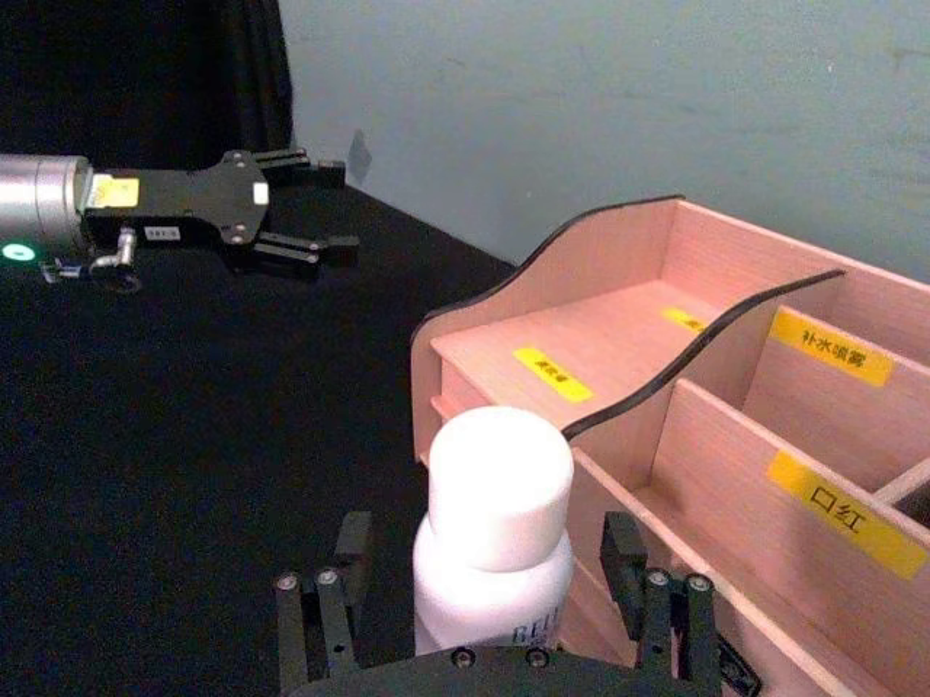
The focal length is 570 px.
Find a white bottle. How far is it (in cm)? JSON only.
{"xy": [491, 551], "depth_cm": 13.2}
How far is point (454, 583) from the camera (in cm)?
13.9
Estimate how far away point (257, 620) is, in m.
0.254
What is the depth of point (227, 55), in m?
0.842
